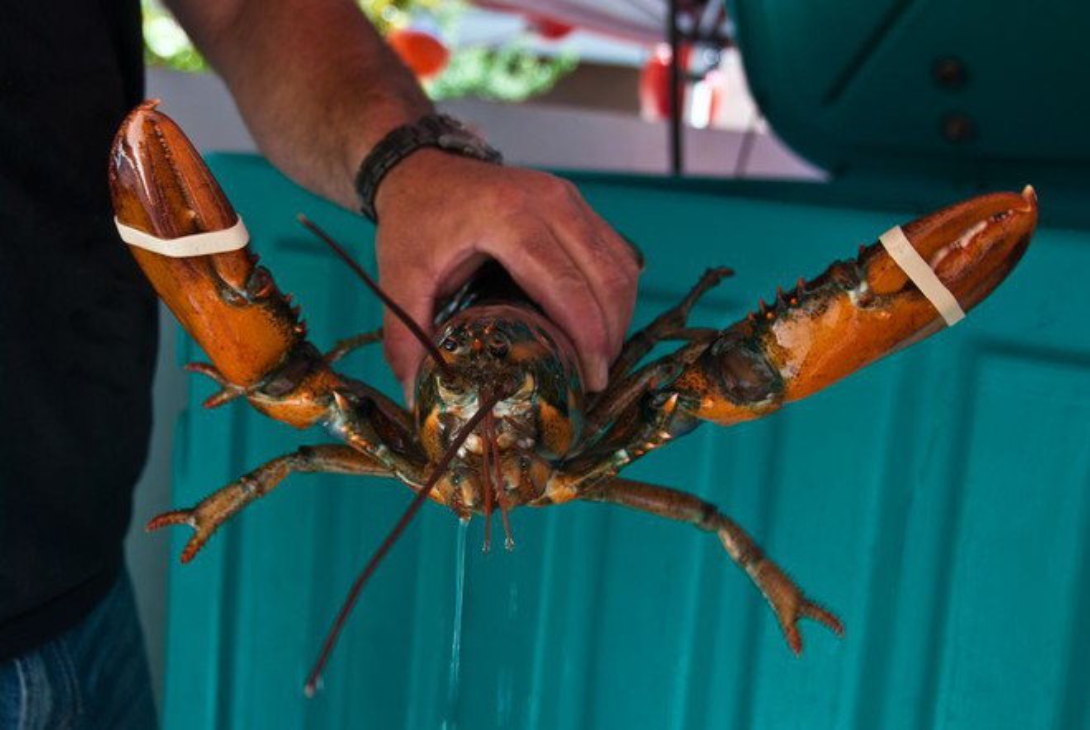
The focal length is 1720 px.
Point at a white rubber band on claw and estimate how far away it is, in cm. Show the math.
Pixel: (187, 241)
Edges: (121, 238), (248, 241)
Span in pixels = sqrt((248 - 121)**2 + (241 - 238)**2) = 127 px
Physical span ~ 5.6 cm
Depth = focal length * physical span / span in pixels = 1720 * 5.6 / 127 = 75.8 cm
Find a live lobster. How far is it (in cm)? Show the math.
Pixel: (526, 360)
Edges: (202, 347), (968, 308)
Span in pixels = sqrt((968 - 202)**2 + (347 - 308)**2) = 767 px
Physical span ~ 36.7 cm
Depth = focal length * physical span / span in pixels = 1720 * 36.7 / 767 = 82.3 cm
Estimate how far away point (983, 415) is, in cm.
98.6
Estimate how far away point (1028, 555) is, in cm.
98.3
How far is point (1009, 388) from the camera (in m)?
0.975
